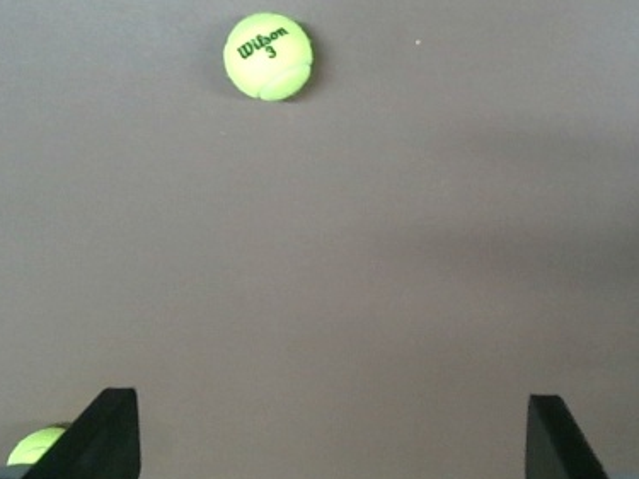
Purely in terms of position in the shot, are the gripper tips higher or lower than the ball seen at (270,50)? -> Lower.
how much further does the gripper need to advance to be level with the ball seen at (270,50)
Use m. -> About 0.348 m.
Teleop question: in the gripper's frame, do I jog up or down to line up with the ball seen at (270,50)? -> Up.
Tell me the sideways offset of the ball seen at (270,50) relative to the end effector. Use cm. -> Left 7.0 cm.
